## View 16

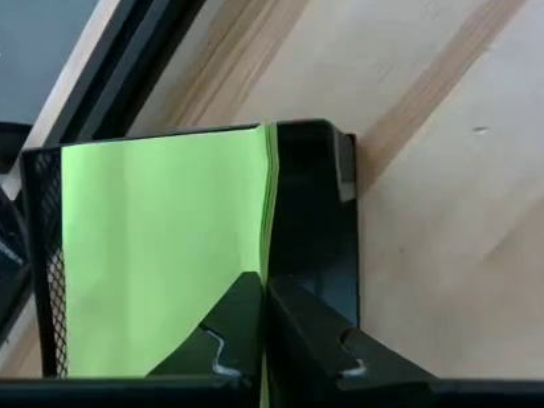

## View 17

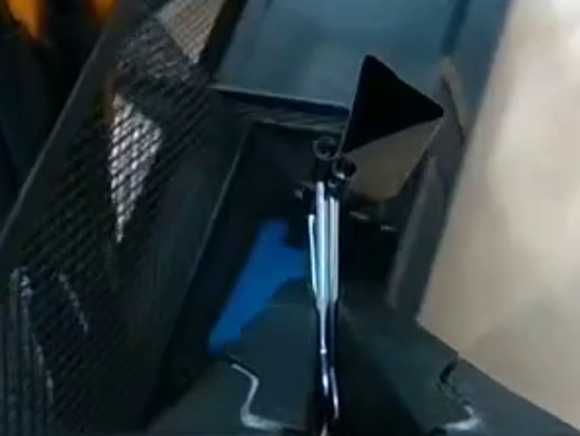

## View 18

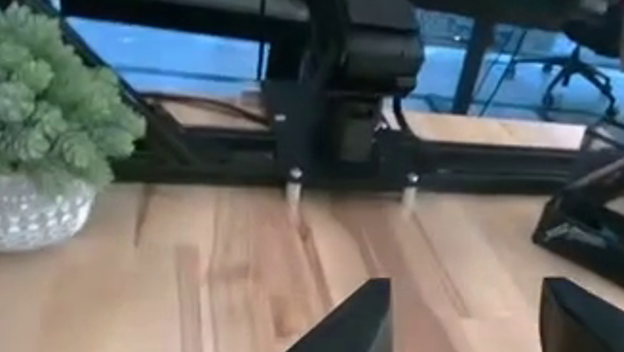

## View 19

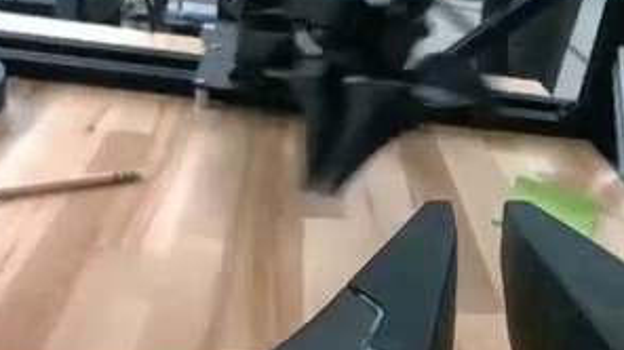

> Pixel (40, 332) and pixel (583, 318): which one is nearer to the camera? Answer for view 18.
pixel (583, 318)
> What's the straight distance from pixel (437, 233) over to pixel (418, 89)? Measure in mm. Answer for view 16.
50 mm
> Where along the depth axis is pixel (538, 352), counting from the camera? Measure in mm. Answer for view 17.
168 mm
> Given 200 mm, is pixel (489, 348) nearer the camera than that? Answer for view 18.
no
